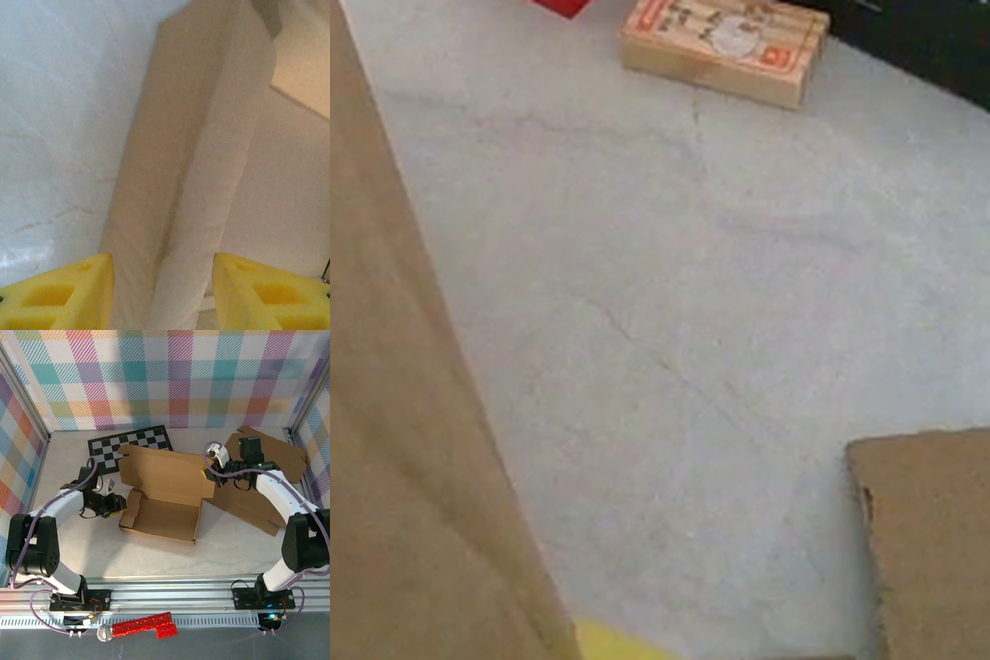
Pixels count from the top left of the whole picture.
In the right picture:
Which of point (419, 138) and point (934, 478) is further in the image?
point (419, 138)

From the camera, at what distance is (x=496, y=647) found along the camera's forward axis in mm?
62

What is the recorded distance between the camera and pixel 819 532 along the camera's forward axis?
291mm

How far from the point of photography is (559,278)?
1.077 feet

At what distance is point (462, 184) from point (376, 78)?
0.057m

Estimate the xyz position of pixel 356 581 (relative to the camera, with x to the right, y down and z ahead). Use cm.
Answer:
(-1.3, 1.1, 4.7)

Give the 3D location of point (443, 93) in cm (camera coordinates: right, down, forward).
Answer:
(-7.2, -7.9, 36.4)

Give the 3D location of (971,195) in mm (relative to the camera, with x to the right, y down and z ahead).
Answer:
(87, -39, 334)

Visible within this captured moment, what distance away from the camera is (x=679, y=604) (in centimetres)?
28.4

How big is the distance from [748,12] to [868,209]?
0.074m

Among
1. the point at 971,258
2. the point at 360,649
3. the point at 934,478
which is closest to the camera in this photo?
the point at 360,649

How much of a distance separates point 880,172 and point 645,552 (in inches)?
5.21

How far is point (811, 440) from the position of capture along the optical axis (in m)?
0.302

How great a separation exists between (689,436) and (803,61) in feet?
0.395

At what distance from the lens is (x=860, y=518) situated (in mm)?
293

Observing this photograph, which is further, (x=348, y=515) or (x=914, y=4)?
(x=914, y=4)

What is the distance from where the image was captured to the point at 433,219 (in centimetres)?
34.1

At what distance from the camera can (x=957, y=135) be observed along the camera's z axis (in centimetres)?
34.4

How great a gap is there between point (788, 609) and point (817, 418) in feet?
0.166

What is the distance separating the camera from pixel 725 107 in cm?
35.4

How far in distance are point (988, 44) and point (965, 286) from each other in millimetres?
68

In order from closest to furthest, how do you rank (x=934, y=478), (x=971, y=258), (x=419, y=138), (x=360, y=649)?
1. (x=360, y=649)
2. (x=934, y=478)
3. (x=971, y=258)
4. (x=419, y=138)
